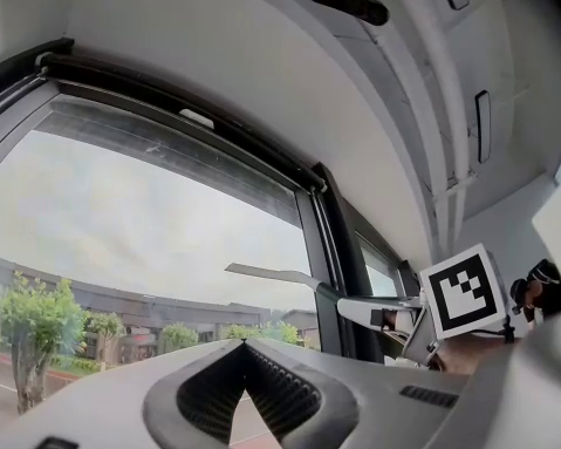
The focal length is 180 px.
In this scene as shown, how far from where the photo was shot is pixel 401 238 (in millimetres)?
1302

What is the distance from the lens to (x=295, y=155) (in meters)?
0.636

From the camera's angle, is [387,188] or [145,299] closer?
[145,299]

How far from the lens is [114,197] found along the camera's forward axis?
0.761 feet

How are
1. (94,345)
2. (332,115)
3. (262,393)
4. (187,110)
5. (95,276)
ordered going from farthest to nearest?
(332,115) → (187,110) → (95,276) → (94,345) → (262,393)

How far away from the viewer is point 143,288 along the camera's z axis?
0.209 meters

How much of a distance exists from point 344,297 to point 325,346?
225 mm

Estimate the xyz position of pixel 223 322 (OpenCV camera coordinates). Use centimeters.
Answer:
(-9.9, 17.6, 27.3)

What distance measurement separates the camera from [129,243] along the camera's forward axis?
0.223 m

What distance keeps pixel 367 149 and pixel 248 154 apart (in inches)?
18.32

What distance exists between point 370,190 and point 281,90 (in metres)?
0.597

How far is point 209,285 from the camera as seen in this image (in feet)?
0.948

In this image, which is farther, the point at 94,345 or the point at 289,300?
the point at 289,300

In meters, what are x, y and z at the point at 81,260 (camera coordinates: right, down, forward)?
(-0.289, 0.042, 0.156)

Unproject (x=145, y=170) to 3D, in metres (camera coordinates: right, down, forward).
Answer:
(-0.269, -0.123, 0.297)

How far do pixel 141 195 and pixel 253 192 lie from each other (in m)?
0.288

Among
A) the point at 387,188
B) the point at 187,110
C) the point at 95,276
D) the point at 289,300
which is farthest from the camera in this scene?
the point at 387,188

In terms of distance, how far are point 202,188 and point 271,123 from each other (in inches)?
12.16

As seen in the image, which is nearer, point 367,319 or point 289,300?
point 367,319

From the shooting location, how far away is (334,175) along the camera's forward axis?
73.3 cm

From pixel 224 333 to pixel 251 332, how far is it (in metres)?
0.059

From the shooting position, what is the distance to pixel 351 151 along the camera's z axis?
0.647 metres

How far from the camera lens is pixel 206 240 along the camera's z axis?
1.080 feet
